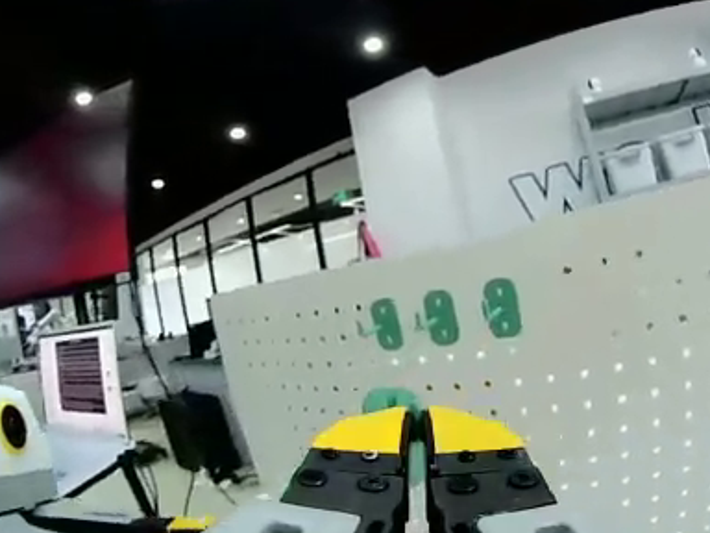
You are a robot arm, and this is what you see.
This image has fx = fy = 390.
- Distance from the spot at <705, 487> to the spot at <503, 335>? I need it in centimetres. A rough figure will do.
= 23
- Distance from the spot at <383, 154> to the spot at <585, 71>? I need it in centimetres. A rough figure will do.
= 162
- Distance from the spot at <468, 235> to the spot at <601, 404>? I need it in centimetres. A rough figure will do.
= 249
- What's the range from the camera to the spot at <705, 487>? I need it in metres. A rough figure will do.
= 0.18
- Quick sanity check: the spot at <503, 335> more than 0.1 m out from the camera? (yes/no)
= yes
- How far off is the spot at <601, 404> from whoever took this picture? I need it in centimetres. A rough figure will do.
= 23
